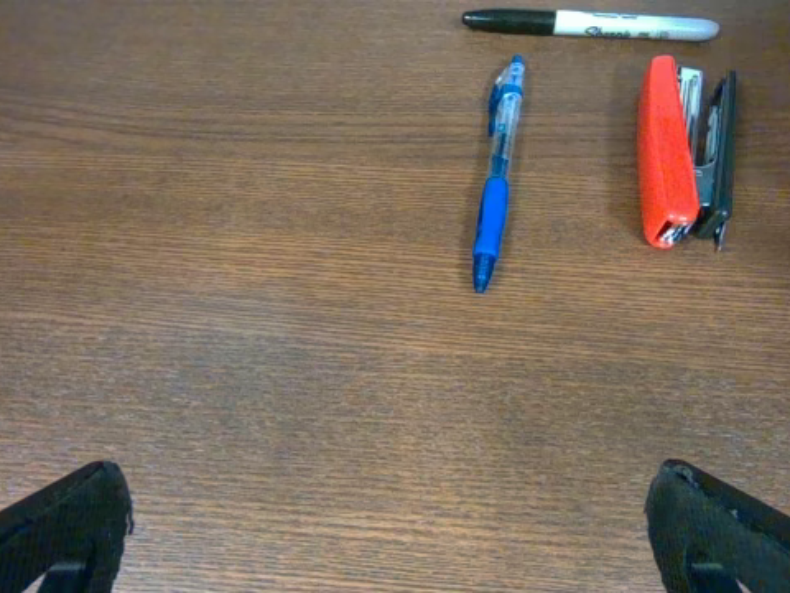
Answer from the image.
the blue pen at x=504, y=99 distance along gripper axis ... 21.4 centimetres
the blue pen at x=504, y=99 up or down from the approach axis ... up
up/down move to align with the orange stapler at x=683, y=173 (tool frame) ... 2.1 centimetres up
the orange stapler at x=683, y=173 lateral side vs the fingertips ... right
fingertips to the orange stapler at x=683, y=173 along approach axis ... 15.4 centimetres
